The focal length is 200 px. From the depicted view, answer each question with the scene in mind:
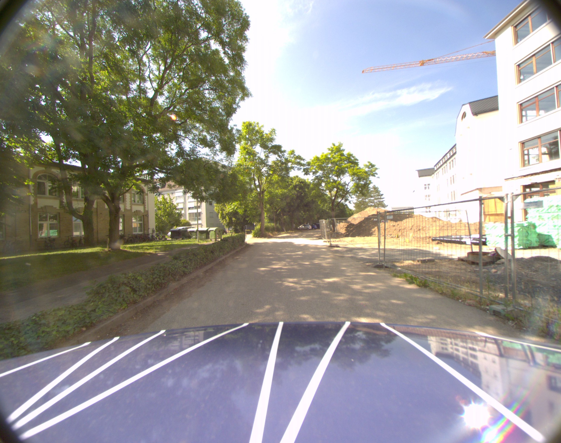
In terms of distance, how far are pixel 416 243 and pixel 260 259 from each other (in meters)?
11.7

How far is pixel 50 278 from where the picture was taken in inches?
248

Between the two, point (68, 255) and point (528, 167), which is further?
point (528, 167)

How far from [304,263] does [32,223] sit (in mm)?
23100

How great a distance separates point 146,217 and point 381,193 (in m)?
79.3

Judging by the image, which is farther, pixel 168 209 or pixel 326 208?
pixel 326 208

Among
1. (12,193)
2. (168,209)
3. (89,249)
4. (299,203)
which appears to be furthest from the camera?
(168,209)

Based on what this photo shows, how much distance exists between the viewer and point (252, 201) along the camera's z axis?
24.0 metres

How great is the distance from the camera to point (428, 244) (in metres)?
13.5

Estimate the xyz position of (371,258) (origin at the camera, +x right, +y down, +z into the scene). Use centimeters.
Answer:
(446, 173, 974)

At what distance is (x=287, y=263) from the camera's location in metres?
8.78

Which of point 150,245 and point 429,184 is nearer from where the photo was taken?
point 150,245

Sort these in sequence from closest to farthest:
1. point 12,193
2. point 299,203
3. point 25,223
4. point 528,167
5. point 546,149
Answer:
point 12,193 → point 25,223 → point 528,167 → point 546,149 → point 299,203

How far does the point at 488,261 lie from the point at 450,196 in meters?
59.9

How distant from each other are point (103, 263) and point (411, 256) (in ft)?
46.8

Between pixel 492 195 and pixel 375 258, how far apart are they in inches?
1318

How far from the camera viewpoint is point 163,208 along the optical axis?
127 feet

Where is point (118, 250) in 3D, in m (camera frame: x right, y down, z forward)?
(-9.26, 1.55, 11.21)

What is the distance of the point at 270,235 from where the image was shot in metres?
25.7

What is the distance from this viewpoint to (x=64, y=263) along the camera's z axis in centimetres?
880

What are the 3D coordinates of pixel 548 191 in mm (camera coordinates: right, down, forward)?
(23339, -2858, 17237)

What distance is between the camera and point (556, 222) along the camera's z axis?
9992 mm

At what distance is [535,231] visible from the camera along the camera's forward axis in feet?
34.7
